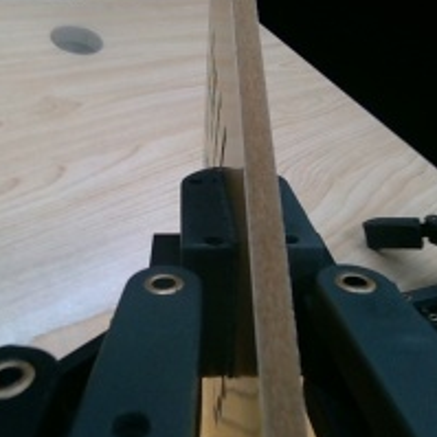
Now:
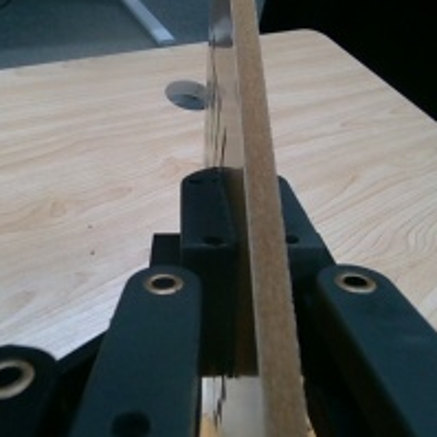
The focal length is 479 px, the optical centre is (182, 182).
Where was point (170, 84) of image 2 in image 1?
[55, 28]
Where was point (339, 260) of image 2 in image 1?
hidden
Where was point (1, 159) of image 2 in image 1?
out of view
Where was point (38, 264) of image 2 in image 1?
out of view
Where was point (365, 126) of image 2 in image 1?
hidden
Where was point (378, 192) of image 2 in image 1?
hidden
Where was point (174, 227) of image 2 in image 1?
[44, 159]
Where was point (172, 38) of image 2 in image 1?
hidden
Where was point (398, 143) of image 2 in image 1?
[285, 92]
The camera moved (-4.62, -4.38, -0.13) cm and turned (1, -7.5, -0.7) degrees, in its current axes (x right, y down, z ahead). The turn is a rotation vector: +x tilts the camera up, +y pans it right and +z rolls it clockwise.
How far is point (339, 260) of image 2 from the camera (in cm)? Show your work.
In image 1: hidden, so can't triangulate
Depth ≈ 35.7 cm
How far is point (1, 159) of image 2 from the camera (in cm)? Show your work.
In image 1: out of view, so can't triangulate
Depth ≈ 36.3 cm
